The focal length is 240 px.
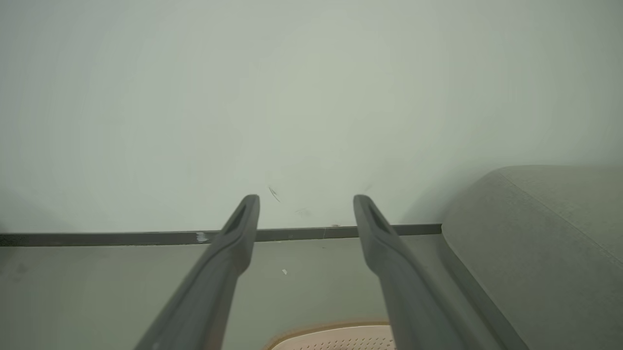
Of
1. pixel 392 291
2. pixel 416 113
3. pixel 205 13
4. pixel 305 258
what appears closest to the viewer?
pixel 392 291

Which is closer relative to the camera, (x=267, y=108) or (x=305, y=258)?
(x=267, y=108)

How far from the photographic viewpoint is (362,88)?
1.603 ft

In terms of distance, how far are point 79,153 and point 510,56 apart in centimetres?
92.0

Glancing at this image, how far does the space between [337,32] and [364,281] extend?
0.571m

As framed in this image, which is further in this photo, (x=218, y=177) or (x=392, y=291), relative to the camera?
(x=218, y=177)

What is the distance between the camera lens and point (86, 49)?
1.225 feet

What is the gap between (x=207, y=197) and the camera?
1.877 feet

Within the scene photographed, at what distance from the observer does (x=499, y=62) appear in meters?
0.499

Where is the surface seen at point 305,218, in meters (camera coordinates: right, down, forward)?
(-0.016, 0.138, 0.666)

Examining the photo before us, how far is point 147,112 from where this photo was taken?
0.444 metres

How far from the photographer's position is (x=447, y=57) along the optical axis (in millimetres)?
479

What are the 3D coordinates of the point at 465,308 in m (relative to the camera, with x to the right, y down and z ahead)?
(0.373, 0.343, 0.567)

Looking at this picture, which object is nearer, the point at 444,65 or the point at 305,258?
the point at 444,65

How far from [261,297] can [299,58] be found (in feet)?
1.691

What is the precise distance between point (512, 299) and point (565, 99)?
518mm

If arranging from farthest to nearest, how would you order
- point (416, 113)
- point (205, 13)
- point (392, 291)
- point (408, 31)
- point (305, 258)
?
point (305, 258) > point (416, 113) > point (408, 31) > point (205, 13) > point (392, 291)

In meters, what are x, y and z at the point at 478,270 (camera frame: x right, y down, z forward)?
(0.370, 0.227, 0.518)

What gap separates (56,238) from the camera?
559 millimetres

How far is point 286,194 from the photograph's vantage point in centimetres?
60.8

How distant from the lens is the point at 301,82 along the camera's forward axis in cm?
46.3

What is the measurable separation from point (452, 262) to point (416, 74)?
0.493 metres

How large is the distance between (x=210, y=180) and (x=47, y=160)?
0.322 meters
